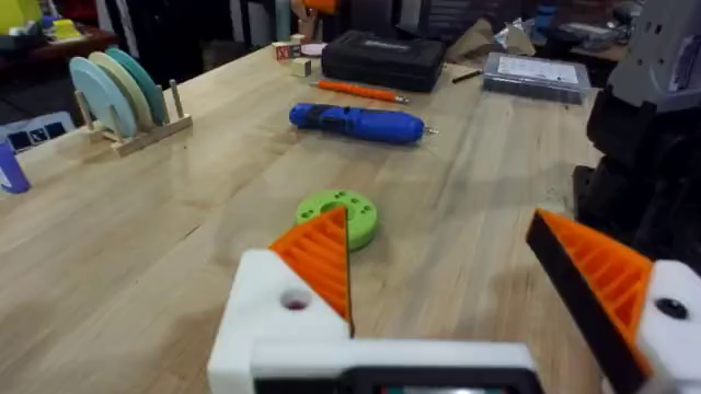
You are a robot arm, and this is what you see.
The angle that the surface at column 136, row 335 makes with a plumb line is 90°.
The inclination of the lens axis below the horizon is 35°.
